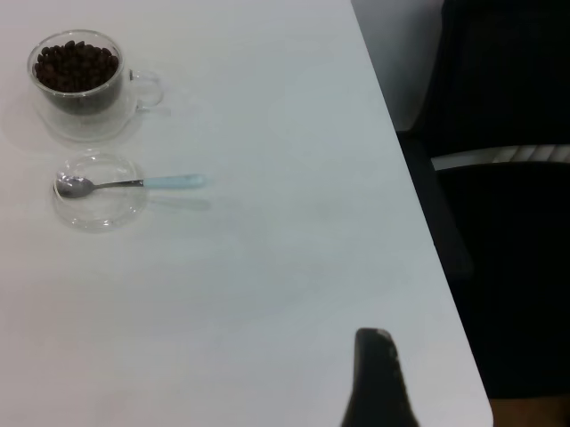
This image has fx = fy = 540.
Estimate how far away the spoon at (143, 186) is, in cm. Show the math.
Real size ≈ 13.6 cm
Edge pixels: (55, 185), (199, 187)
Size in pixels = √((199 − 55)² + (187 − 185)²) = 144 px
Depth = focal length × real size / size in pixels = 540 × 13.6 / 144 = 51.0 cm
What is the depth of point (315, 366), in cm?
46.6
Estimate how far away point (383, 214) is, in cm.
55.3
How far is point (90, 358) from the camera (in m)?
0.45
